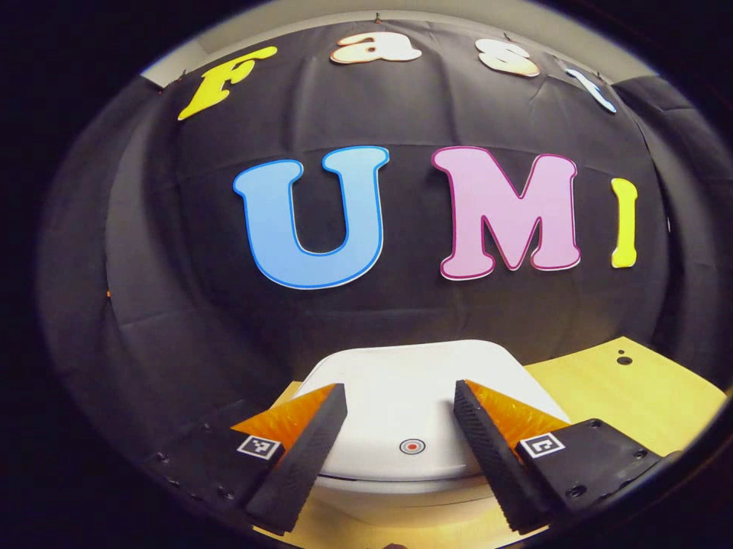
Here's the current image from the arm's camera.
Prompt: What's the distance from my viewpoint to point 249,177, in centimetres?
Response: about 43.1 cm

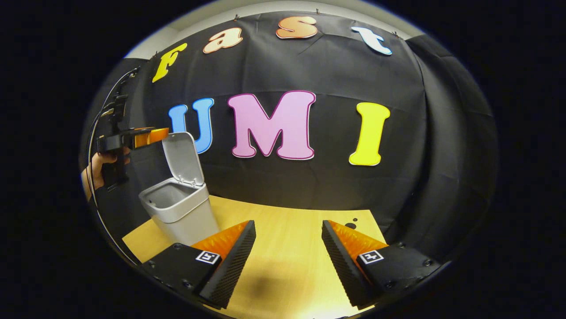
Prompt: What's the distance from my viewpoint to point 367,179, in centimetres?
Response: about 58.0 cm

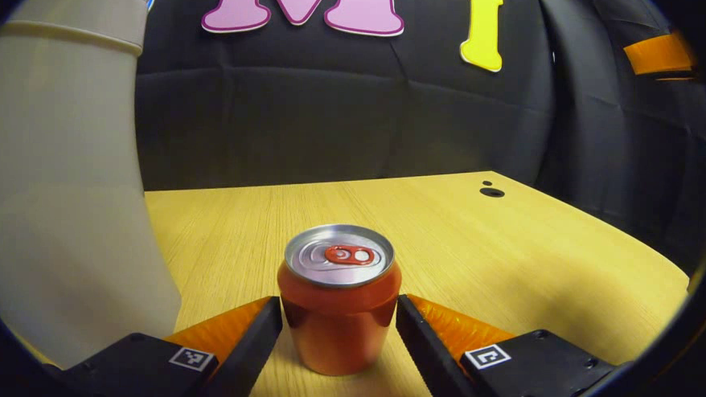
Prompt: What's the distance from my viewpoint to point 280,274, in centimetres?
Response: about 12.5 cm

